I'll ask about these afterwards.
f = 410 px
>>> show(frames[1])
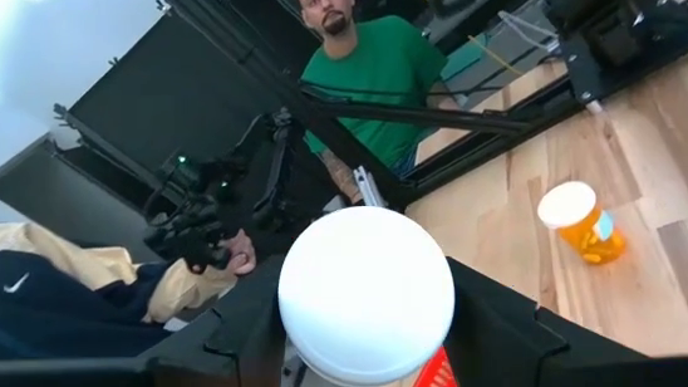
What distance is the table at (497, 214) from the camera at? 20.0 inches
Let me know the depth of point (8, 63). 103.2 inches
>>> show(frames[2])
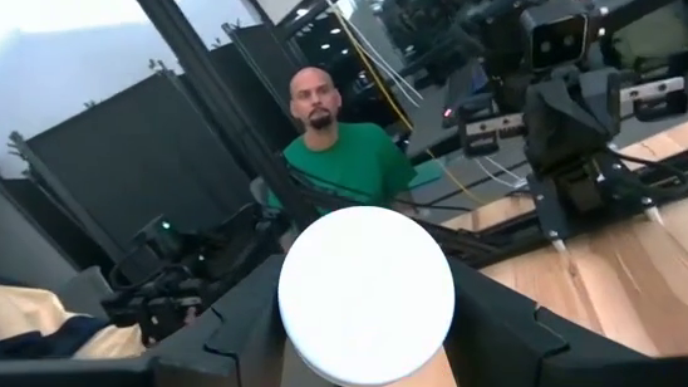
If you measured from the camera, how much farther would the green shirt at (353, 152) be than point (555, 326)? 54.4 inches
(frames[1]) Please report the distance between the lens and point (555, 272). 15.4 inches
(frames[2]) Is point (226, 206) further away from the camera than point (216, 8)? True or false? False
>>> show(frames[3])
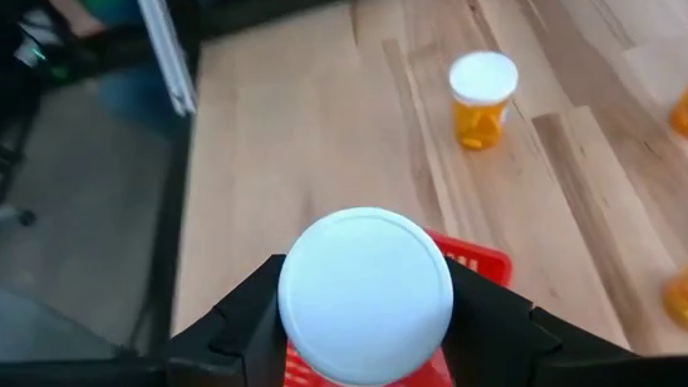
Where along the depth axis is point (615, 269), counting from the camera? 10.6 inches
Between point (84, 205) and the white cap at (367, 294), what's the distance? 68.6 inches
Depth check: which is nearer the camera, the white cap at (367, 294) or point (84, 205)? The white cap at (367, 294)
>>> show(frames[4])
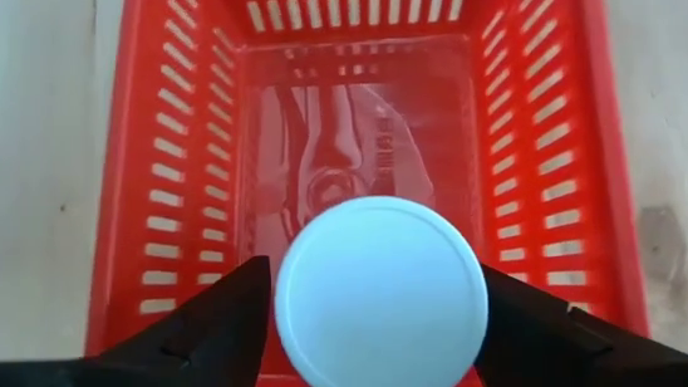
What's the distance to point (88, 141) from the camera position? 6.1 inches
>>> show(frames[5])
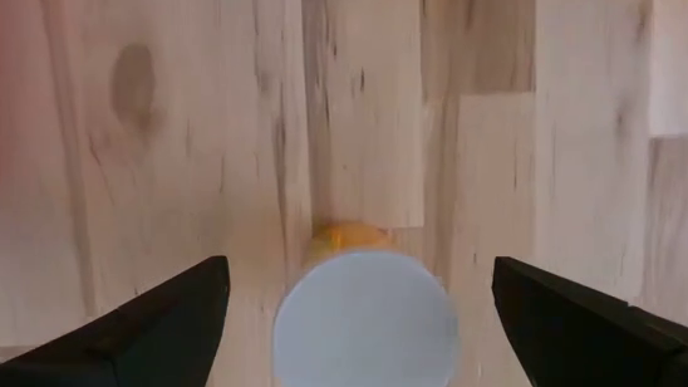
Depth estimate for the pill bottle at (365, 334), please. 3.7 inches
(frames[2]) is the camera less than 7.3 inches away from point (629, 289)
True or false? False
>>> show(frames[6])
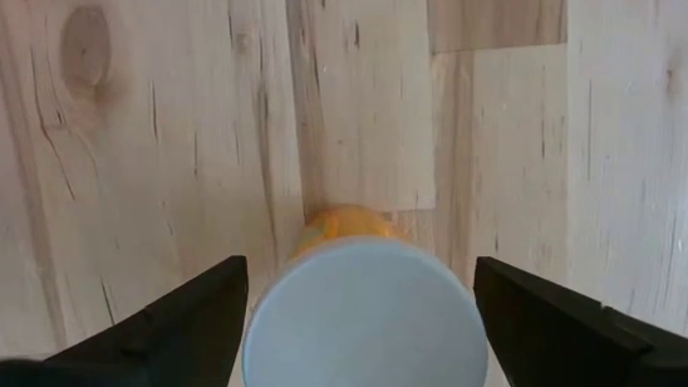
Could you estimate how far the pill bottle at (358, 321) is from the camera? 2.8 inches
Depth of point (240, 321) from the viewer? 3.7 inches
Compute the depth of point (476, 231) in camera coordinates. 5.4 inches
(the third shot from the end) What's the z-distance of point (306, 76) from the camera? 6.0 inches
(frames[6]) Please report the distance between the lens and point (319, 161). 5.3 inches
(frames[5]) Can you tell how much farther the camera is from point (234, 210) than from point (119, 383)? 3.9 inches
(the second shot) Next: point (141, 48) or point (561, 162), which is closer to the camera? Point (561, 162)
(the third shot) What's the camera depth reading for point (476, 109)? 11.5 inches
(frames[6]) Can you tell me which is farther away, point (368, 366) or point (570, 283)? Point (570, 283)
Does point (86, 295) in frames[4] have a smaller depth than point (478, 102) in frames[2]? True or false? True
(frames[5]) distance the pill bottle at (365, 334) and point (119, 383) 2.0 inches
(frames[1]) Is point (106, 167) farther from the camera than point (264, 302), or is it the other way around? Point (106, 167)
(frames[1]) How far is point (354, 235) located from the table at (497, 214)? 18.2 inches
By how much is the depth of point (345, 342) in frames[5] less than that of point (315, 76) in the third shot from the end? 2.4 inches
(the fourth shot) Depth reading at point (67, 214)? 5.9 inches
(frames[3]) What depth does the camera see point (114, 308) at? 48.1 inches
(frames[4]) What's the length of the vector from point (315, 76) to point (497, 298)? 4.1 inches
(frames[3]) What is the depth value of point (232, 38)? 19.2 inches
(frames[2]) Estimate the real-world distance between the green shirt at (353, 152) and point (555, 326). 54.8 inches
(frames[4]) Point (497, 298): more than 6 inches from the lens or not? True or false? False
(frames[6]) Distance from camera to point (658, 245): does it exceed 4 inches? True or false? True
